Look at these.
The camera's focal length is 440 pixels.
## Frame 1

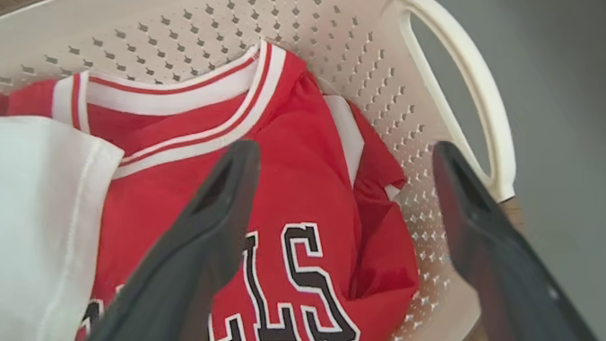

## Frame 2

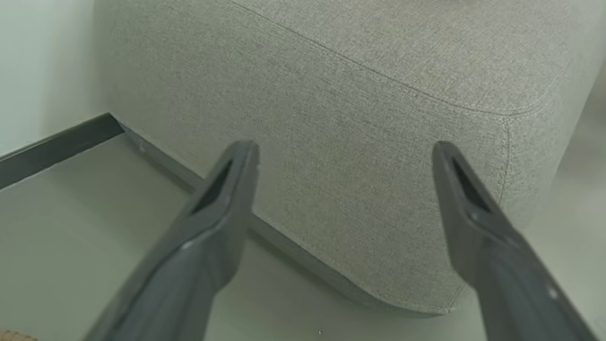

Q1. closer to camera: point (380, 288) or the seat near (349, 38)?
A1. The seat near (349, 38)

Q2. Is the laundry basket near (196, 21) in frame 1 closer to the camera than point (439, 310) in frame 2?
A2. Yes

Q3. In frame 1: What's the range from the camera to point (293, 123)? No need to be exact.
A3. 288 millimeters

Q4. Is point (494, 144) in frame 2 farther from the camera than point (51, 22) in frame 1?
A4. Yes

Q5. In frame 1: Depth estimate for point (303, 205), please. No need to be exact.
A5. 247 millimeters

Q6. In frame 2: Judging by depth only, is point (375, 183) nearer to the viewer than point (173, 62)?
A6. Yes

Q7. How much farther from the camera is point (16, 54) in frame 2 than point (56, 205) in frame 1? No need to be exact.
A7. 333 millimeters

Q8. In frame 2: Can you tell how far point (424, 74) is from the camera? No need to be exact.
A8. 359 millimeters

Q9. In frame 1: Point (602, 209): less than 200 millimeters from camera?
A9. No

